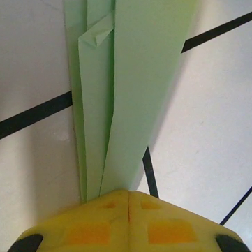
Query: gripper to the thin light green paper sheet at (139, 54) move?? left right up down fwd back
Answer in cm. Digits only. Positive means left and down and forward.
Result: -0.4, -4.7, +1.8
